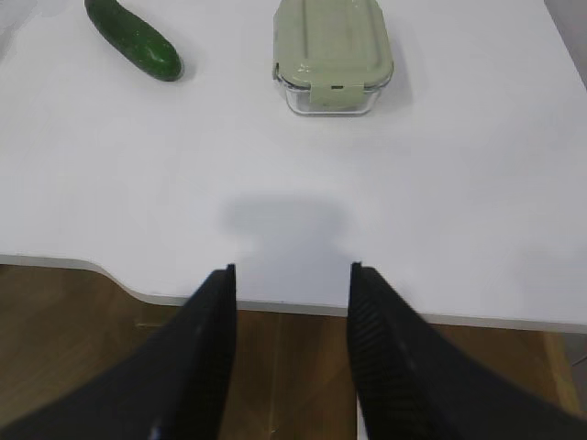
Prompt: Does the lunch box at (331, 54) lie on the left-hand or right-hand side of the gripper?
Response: right

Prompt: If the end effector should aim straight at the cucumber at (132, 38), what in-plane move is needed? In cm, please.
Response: 14.7 cm left, then 3.7 cm up

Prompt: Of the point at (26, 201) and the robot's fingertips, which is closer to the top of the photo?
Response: the point at (26, 201)

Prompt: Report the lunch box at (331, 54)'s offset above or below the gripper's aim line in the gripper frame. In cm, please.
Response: 2.8 cm up

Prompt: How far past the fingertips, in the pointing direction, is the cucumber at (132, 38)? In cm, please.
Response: 37.0 cm

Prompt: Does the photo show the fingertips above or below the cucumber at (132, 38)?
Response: below

